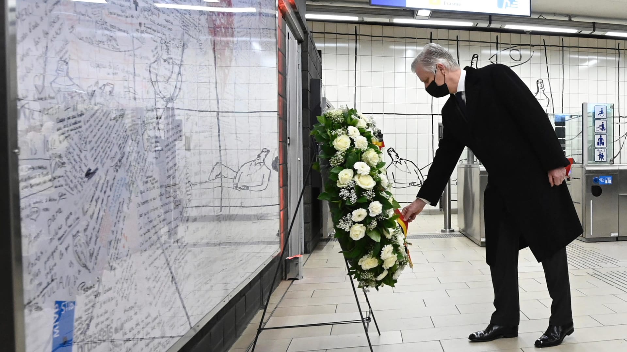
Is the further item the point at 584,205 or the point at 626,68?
the point at 626,68

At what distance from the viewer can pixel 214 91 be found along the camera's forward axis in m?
1.48

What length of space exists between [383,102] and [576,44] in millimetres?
3940

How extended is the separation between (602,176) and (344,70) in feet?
13.6

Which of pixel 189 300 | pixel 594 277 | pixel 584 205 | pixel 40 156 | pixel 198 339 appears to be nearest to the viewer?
pixel 40 156

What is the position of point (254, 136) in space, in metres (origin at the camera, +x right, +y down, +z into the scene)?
(-0.31, -0.21, 2.01)

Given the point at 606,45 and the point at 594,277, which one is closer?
the point at 594,277

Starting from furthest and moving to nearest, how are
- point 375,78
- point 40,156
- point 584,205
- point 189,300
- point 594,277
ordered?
point 375,78 > point 584,205 > point 594,277 > point 189,300 > point 40,156

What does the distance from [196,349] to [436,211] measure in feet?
20.8

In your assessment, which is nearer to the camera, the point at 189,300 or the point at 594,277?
the point at 189,300

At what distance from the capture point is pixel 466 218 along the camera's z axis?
4938mm

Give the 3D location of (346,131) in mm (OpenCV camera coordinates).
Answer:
(142, -188, 1612)

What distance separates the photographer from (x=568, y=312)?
184 centimetres

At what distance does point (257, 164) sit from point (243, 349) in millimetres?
942

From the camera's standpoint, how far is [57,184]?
2.39 ft

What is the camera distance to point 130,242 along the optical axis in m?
0.95

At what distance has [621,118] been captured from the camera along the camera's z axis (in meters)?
7.31

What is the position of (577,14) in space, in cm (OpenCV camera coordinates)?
(436, -268, 628)

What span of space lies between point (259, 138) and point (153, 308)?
121 centimetres

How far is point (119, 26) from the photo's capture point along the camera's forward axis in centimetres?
90

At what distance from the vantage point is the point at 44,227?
702 mm

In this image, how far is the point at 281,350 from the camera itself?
6.05ft

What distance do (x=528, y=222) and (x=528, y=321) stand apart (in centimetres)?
71
